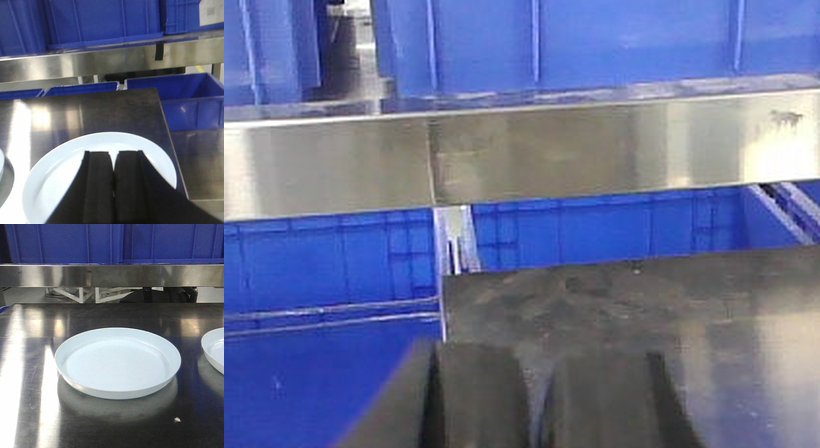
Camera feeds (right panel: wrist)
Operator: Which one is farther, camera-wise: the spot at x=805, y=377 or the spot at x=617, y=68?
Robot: the spot at x=617, y=68
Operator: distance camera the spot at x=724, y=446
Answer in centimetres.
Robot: 46.2 cm
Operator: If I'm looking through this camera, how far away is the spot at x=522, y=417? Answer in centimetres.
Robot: 10.7 cm
